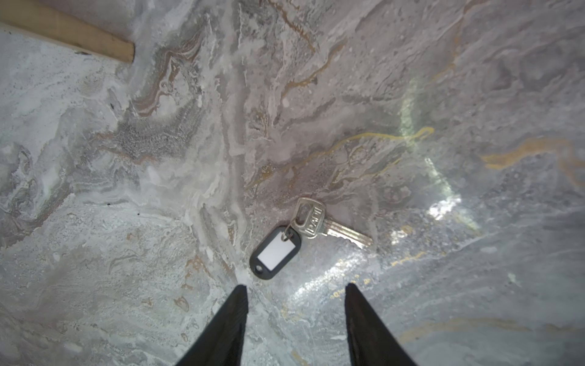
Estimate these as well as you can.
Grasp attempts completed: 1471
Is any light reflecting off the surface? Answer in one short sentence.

Yes, there are bright reflections on the right side of the shiny surface.

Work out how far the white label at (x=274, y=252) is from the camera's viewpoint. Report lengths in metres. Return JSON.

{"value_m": 0.148}

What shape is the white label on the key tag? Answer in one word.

Rectangular

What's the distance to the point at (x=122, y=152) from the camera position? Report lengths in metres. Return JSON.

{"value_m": 0.172}

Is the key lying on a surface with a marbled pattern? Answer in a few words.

Yes, it is.

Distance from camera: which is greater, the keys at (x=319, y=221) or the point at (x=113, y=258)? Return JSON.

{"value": "point at (x=113, y=258)"}

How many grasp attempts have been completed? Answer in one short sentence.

1471 grasp attempts have been completed.

